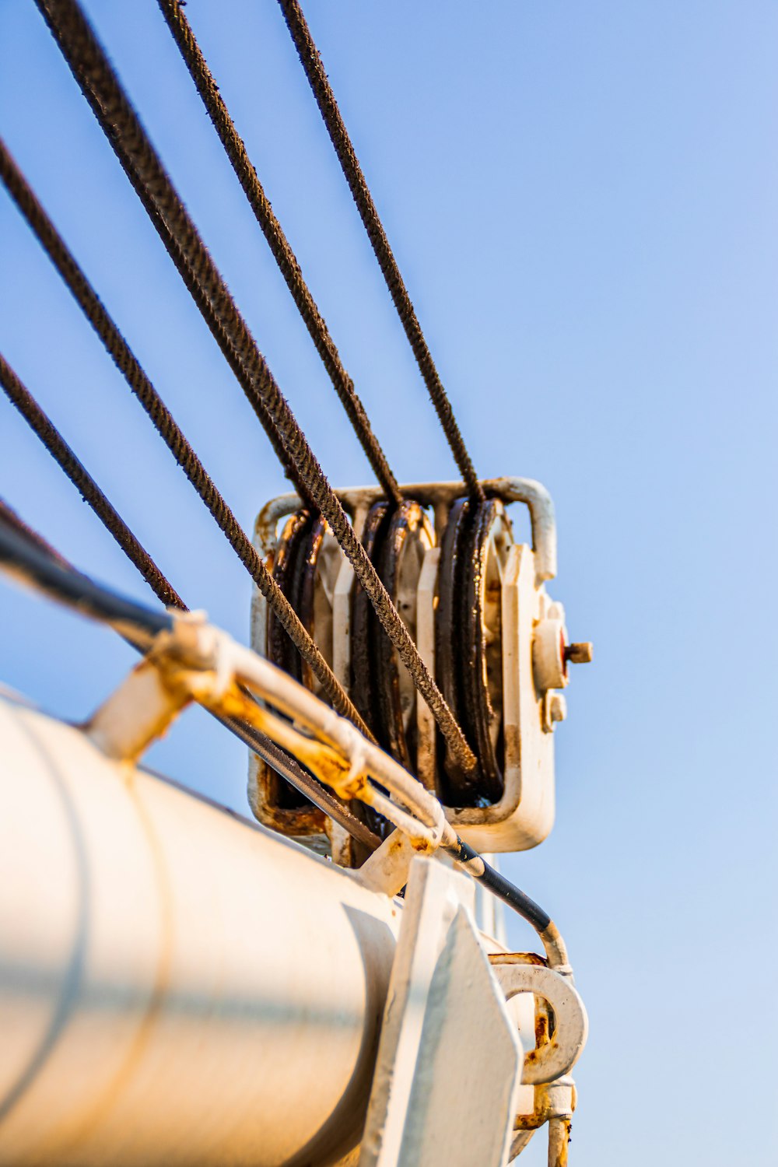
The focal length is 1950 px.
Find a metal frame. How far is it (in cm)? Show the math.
Position in the image: (518, 660)
Edge pixels: (378, 488), (535, 845)
Span in pixels = sqrt((535 - 378)^2 + (845 - 488)^2) = 390 px
True span ≈ 42.3 cm
Distance from the camera = focal length * true span / span in pixels = 1950 * 42.3 / 390 = 211.5 cm
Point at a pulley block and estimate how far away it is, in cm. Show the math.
Position in the image: (449, 632)
Edge pixels: (359, 489), (530, 846)
Span in pixels = sqrt((530 - 359)^2 + (846 - 489)^2) = 396 px
True span ≈ 42.5 cm
Distance from the camera = focal length * true span / span in pixels = 1950 * 42.5 / 396 = 209.3 cm
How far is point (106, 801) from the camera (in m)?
1.19
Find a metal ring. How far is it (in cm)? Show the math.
Position in the image: (563, 1018)
Edge pixels: (530, 964), (565, 1073)
Span in pixels = sqrt((565 - 530)^2 + (1073 - 964)^2) = 114 px
True span ≈ 9.8 cm
Distance from the camera = focal length * true span / span in pixels = 1950 * 9.8 / 114 = 167.6 cm
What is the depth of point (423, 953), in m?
1.38
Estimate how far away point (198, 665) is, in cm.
117.8
